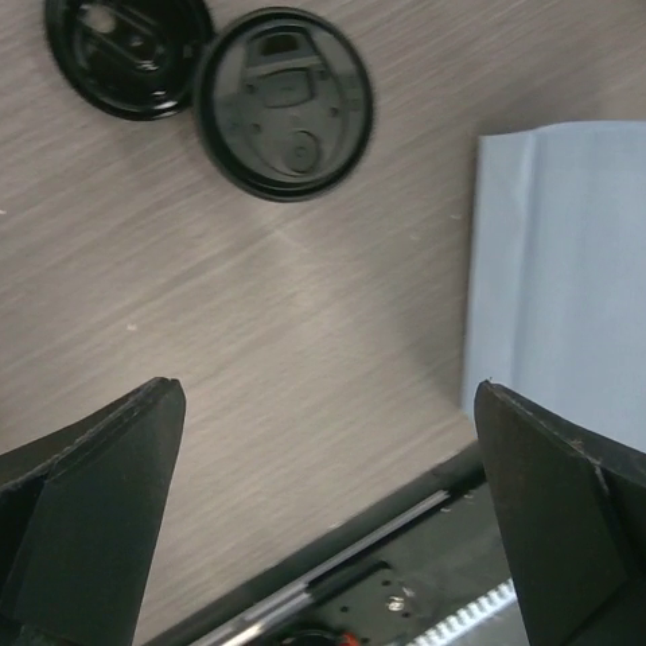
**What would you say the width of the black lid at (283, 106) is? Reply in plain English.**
To fit around the black lid at (283, 106), the fingers should spread 8.5 cm.

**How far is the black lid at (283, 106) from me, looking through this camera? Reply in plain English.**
The black lid at (283, 106) sits 24.4 cm from the camera.

